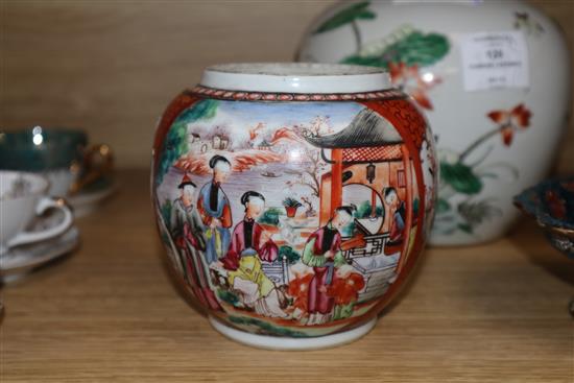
Sanity check: how long is the porcelain jar rim really? Use cm.
=> roughly 9.9 cm
If I'm looking through this camera, how far away is the porcelain jar rim? Use cm.
=> roughly 62.5 cm
